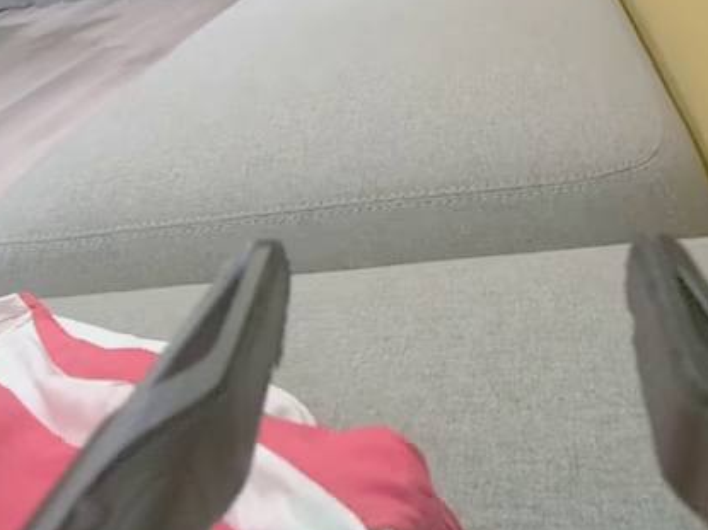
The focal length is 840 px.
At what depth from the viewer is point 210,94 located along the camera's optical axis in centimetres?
73.4

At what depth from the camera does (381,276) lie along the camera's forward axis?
0.41 m

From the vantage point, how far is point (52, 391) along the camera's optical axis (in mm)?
302

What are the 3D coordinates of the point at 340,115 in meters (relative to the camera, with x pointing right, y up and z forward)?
(-0.010, 0.116, 0.644)

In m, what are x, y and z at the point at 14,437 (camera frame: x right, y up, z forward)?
(-0.105, -0.053, 0.279)

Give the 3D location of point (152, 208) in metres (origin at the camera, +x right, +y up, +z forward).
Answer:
(-0.142, 0.041, 0.615)

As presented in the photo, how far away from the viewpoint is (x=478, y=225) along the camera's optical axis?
550 mm

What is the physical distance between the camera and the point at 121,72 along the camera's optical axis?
2528 mm

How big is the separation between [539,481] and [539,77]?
1.536 feet

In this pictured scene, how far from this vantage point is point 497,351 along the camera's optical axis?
30.9cm

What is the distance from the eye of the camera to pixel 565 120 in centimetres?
58.6

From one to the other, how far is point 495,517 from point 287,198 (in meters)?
0.38

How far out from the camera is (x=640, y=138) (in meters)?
0.57

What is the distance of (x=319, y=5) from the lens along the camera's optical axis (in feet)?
3.21

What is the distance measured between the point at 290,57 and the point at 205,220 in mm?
254

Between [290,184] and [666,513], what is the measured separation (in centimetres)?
40.9
